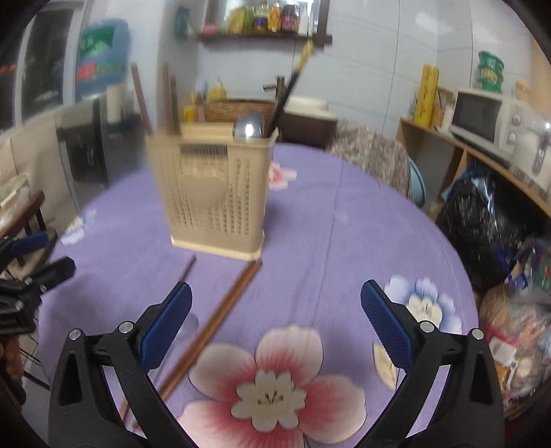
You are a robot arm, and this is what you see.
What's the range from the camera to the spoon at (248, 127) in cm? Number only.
23.1
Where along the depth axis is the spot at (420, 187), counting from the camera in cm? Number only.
88.1
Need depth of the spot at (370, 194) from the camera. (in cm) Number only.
45.8
